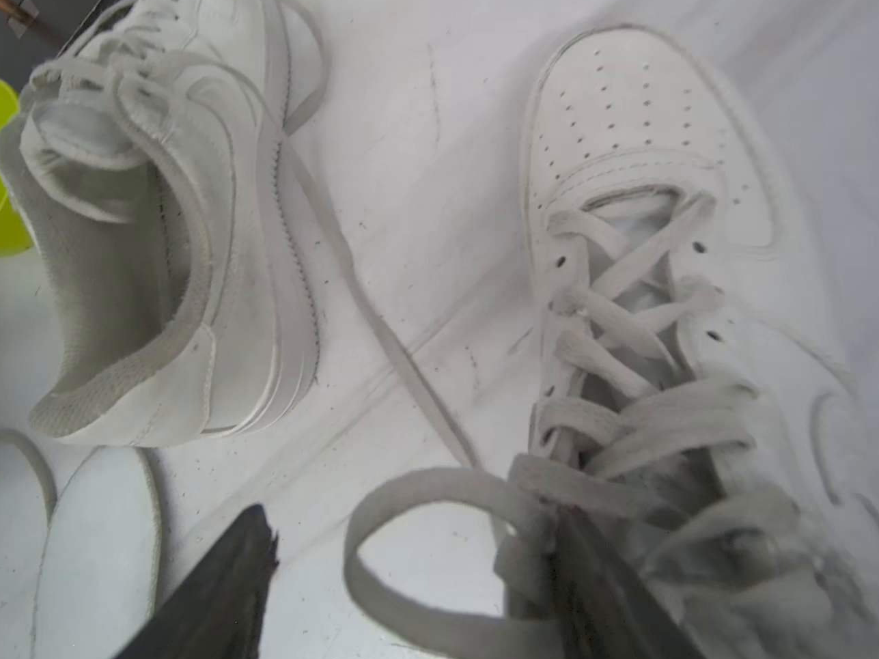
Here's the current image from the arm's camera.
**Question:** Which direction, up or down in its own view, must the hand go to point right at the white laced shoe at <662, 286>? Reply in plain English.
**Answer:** Up, in its own frame.

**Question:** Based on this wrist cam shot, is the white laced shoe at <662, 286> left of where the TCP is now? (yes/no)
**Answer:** no

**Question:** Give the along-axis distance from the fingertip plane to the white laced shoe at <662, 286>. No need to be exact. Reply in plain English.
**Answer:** About 2 inches along the axis.

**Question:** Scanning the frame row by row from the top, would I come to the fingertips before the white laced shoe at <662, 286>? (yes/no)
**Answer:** No.

